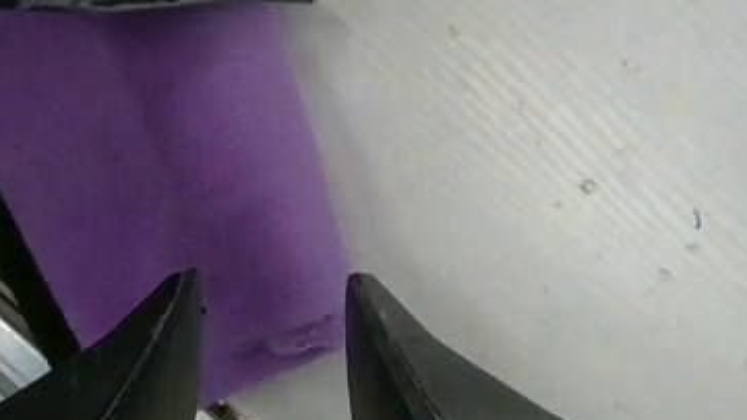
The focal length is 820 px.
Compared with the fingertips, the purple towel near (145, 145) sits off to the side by 35 mm to the left.
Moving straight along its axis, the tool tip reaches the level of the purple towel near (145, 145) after 69 mm.
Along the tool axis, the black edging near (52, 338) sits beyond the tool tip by 32 mm.
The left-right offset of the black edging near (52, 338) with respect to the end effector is 61 mm to the left.
